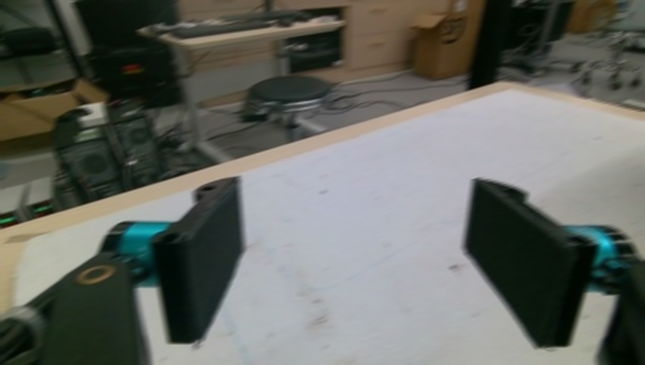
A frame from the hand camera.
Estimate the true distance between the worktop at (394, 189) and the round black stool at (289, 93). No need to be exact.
approximately 89 centimetres
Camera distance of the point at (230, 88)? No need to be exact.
approximately 185 centimetres
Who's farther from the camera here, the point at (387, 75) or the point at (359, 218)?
the point at (387, 75)
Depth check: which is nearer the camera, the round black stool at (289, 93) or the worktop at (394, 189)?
the worktop
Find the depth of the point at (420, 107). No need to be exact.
approximately 63 centimetres
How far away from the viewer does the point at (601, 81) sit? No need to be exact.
approximately 286 centimetres
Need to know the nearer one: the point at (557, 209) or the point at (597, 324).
the point at (597, 324)
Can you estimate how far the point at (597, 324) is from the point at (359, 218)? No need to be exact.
approximately 19 centimetres
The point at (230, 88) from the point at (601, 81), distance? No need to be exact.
approximately 314 centimetres
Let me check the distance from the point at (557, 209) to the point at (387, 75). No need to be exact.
approximately 304 centimetres
